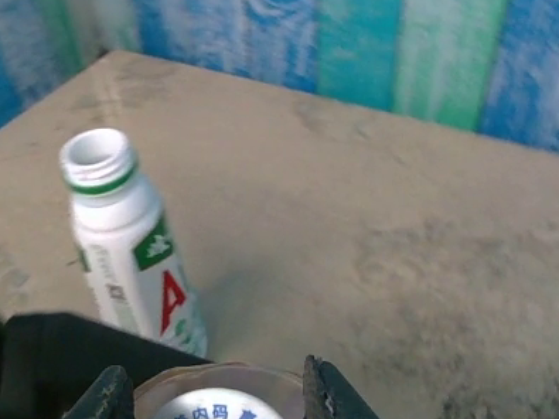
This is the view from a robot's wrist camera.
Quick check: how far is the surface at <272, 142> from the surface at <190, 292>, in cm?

27.9 cm

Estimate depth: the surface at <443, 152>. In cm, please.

58.1 cm

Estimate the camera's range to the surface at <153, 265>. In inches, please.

12.6 in

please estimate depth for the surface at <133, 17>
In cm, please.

76.8 cm

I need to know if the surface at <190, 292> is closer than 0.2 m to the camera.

no

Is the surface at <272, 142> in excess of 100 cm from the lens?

no

